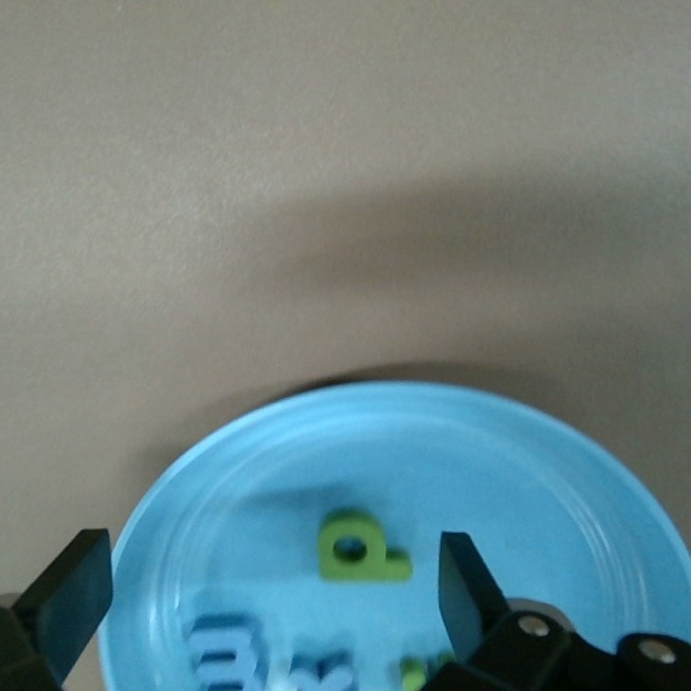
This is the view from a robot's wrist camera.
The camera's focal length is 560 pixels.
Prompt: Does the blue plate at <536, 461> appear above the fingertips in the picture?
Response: Yes

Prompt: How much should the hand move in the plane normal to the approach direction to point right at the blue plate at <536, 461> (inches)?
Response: Right by 3.3 in / up by 1.0 in

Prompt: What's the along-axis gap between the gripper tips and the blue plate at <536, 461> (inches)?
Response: 0.8 in

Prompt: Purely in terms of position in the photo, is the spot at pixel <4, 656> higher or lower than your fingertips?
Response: Lower

